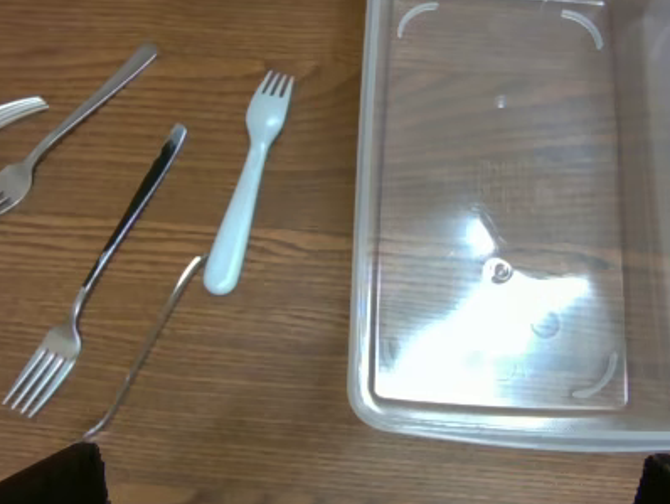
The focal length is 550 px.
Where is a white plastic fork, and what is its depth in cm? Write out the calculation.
Pixel: (265, 117)
Edge pixels: (214, 294), (278, 73)
Apparent span = √((278 - 214)² + (294 - 73)²) = 230 px
Real span ≈ 15.9 cm
Depth = focal length · real span / apparent span = 550 · 15.9 / 230 = 38.0 cm
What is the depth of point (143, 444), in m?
0.32
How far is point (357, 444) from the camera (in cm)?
32.7
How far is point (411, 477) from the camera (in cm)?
32.4
